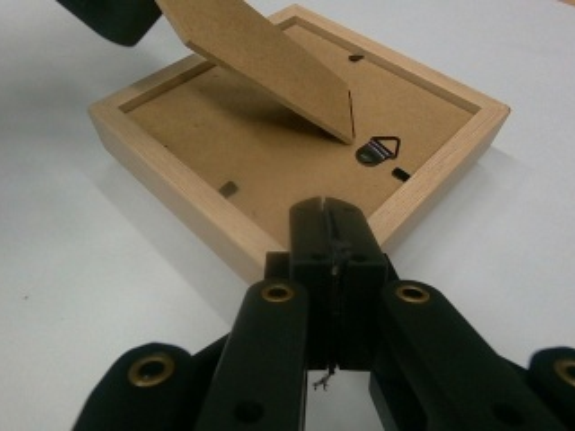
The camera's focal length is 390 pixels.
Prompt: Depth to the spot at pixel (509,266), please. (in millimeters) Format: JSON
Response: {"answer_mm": 147}

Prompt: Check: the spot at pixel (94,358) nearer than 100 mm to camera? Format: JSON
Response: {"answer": false}

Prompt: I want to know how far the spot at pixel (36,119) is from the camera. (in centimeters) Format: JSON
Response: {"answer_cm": 19.1}

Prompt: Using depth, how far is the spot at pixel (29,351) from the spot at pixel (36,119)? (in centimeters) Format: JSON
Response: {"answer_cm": 12.0}

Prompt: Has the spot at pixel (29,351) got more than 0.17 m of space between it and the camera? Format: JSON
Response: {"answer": false}

